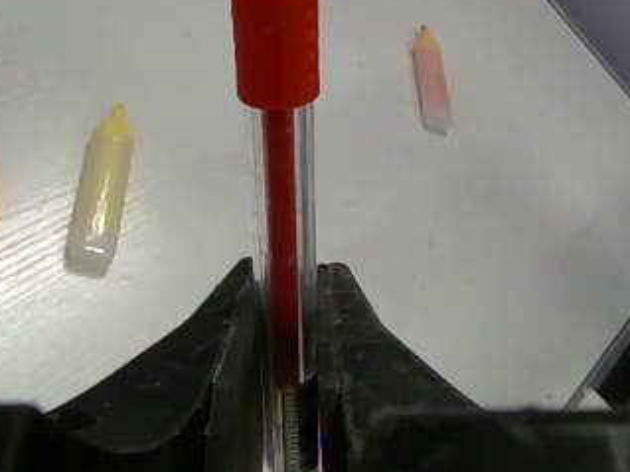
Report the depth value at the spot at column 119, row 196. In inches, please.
16.6 inches.
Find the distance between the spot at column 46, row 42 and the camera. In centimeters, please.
44.8 centimeters.
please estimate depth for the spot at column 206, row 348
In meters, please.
0.099 meters.
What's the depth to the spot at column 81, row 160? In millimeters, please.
425 millimeters.
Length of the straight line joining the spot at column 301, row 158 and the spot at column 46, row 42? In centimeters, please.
39.7 centimeters.
